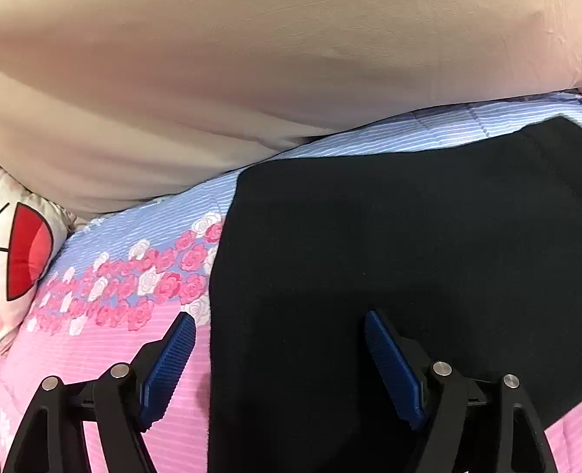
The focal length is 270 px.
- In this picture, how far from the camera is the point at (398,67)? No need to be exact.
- 19 centimetres
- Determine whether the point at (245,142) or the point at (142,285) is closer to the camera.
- the point at (142,285)
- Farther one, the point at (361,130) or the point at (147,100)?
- the point at (361,130)
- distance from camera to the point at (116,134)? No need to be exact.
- 26 centimetres
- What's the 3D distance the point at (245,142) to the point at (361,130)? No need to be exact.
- 14 centimetres
